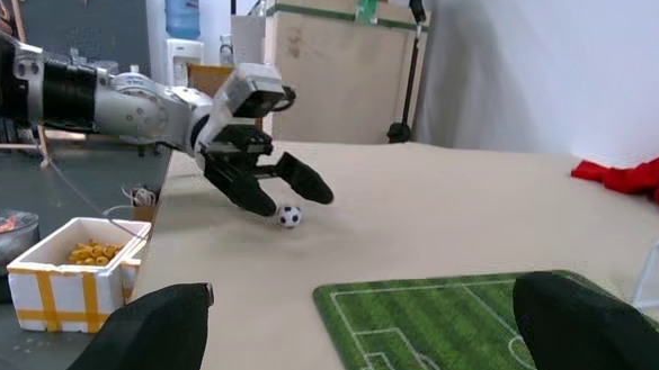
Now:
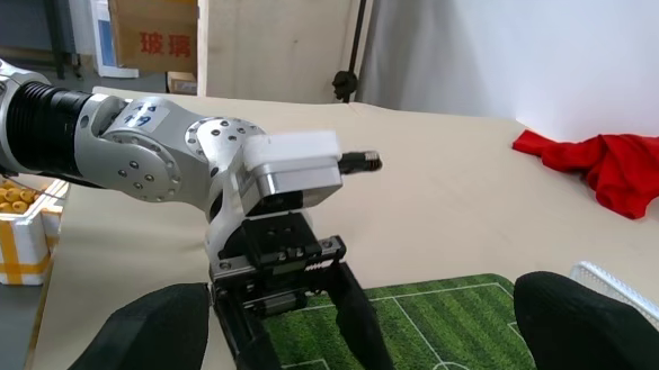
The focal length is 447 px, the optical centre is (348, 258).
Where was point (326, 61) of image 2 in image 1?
[379, 116]
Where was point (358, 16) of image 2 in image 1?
[410, 73]
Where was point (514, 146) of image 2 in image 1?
[572, 174]
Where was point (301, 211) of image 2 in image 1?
moved
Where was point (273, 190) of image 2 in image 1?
moved
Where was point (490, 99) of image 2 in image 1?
[544, 138]
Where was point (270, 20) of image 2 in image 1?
[328, 82]
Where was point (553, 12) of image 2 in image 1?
[602, 49]
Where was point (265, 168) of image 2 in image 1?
moved
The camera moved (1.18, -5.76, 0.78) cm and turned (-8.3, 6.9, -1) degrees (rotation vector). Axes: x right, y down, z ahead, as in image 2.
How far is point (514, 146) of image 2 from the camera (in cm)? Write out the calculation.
Same point in image 1: (572, 174)
Lens distortion: small
Without the rotation = (572, 174) rotated by (8.3, -6.9, 1) degrees = (517, 114)
Disparity in y = 114 - 146 = -32 px
Pixels from centre = 114 - 258 = -144 px
Depth = (focal length * move down - pixels from centre * move ahead) / disparity = (447 * (-5.76) - (-144) * 0.78) / (-32) = (-2574.72 - (-112.32)) / (-32) = -2462.4 / (-32) = 77.0 cm
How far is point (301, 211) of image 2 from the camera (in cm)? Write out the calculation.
Same point in image 1: it moved, so can't triangulate
Estimated depth ~ 25.1 cm
